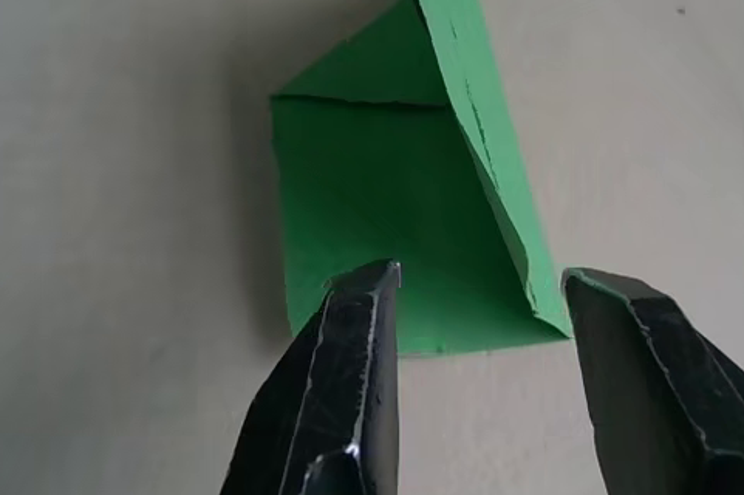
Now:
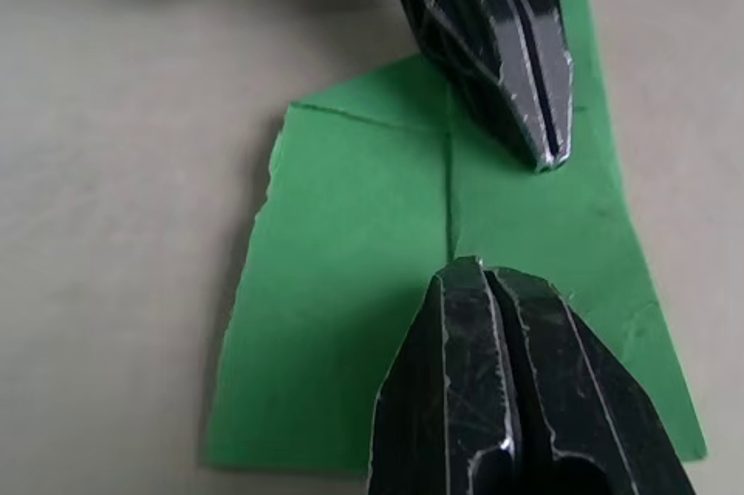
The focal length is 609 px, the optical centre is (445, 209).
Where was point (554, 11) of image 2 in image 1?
moved
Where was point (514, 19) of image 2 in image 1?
moved
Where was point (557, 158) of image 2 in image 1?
moved
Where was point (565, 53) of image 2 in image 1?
moved
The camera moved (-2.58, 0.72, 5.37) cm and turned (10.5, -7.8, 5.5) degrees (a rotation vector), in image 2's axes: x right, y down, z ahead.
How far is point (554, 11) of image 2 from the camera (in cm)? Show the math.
Same point in image 1: it moved, so can't triangulate
Estimated depth ≈ 12.5 cm
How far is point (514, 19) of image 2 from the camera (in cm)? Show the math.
Same point in image 1: it moved, so can't triangulate
Estimated depth ≈ 12.2 cm
